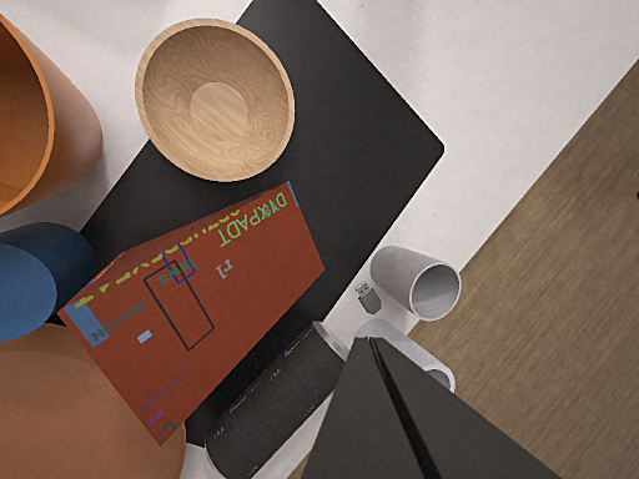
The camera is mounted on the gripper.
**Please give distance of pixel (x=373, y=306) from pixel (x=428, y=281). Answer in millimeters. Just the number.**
57

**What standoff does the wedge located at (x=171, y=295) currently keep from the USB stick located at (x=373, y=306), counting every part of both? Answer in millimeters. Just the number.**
37

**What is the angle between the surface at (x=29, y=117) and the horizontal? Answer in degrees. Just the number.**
0

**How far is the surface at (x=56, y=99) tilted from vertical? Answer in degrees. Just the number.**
3

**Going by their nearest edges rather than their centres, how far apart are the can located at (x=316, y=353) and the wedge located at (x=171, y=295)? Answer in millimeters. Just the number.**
30

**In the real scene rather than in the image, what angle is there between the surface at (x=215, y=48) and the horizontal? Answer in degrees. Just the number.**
50

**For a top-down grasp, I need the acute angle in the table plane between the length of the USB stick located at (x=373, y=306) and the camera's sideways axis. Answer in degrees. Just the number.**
57

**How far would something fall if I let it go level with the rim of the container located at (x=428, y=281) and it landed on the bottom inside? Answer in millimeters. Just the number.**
64

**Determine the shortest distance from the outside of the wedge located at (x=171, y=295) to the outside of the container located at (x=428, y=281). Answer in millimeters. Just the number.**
47

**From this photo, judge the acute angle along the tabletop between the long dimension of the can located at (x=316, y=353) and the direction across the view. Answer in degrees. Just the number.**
42

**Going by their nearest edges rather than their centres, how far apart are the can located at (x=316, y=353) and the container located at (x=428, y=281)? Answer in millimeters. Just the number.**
60

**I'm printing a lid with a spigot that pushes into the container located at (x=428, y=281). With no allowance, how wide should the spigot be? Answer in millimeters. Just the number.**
45

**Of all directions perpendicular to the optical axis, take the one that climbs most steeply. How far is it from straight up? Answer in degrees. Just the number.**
67

